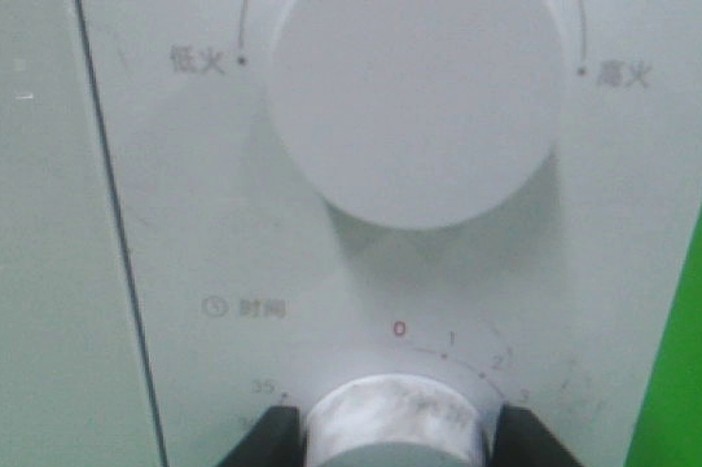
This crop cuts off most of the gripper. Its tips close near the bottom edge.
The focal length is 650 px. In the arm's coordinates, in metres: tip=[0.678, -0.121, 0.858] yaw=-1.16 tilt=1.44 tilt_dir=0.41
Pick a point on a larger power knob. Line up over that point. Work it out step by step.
Larger power knob: at (415, 96)
Where the gripper would land: (396, 454)
Offset right in the picture ≈ -0.002 m
Offset up in the picture ≈ -0.010 m (as if seen from straight overhead; perspective puts the point's pixel above the landing spot)
Picture right, in the arm's axes = (cos(yaw), sin(yaw)) = (cos(-1.16), sin(-1.16)) = (0.399, -0.917)
Picture up, in the arm's axes = (-sin(yaw), cos(yaw)) = (0.917, 0.399)
Move = offset right · picture right + offset up · picture up = -0.002 · (0.399, -0.917) + (-0.010) · (0.917, 0.399) = (-0.010, -0.002) m
Goal = tip + move = (0.678, -0.121) + (-0.010, -0.002) = (0.668, -0.123) m
Length of the move = √((-0.010)² + (-0.002)²) = 0.010 m
Already lined up (within 0.02 m)? 0.010 < 0.02, so yes
